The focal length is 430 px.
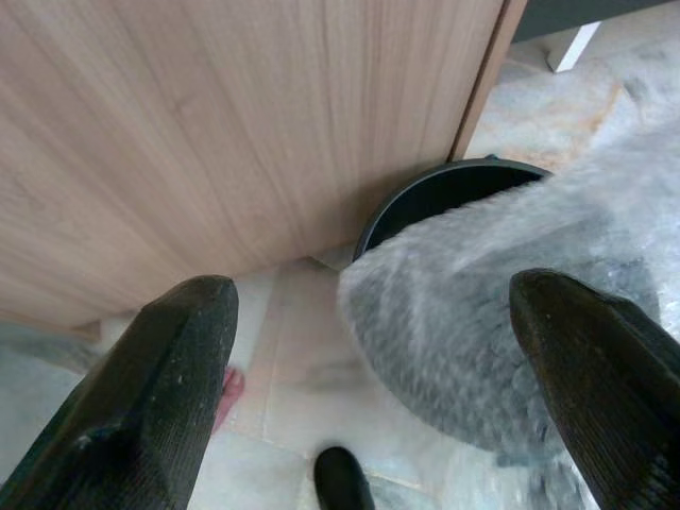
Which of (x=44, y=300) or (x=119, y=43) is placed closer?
(x=119, y=43)

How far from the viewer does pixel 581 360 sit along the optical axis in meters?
0.073

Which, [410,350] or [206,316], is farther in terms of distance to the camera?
[410,350]

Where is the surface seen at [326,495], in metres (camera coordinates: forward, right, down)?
(0.552, -0.021, 0.315)

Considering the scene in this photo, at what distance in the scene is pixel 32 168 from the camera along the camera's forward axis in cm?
29.7

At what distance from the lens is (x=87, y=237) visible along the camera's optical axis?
0.396 meters

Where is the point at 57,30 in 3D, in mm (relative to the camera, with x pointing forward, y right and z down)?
(218, -145, -112)

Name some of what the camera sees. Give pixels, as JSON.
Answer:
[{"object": "round black rubbish bin", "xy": [441, 191]}]

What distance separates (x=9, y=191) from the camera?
1.016 feet

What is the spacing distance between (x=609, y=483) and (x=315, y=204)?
43.3 cm

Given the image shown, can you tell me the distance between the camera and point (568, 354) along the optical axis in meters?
0.077

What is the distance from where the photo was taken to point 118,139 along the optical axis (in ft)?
0.981

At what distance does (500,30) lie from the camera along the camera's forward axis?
32.5cm

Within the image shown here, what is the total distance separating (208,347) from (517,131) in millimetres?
825

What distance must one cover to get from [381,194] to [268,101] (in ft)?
0.747

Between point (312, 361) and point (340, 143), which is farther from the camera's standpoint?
point (312, 361)

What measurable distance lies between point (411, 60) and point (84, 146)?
9.52 inches

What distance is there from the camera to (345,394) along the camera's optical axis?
62.2 cm
